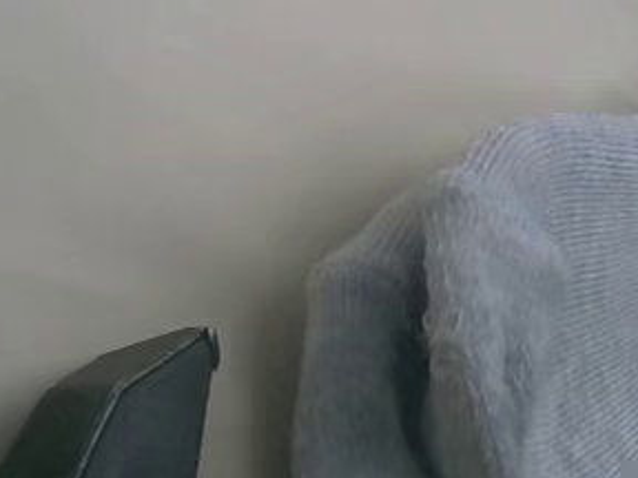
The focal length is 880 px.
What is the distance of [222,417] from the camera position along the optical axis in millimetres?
97

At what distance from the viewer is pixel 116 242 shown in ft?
0.319

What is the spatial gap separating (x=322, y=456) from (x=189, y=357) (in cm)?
2.0

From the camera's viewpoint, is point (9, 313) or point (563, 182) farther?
point (563, 182)

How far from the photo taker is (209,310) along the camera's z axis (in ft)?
0.328

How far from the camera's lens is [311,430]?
0.096 m

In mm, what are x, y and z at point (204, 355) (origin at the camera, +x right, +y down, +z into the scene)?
(-11, 12, 90)

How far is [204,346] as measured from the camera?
9.0cm

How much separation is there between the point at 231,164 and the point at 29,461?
0.162 feet

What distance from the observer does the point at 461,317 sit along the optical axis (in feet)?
0.304

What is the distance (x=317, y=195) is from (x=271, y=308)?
0.018m

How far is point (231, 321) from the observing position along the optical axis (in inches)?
3.97

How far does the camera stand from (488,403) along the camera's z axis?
92 mm

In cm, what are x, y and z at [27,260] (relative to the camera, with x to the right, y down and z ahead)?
(-2.9, 0.2, 9.2)

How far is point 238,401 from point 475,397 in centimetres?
2.7
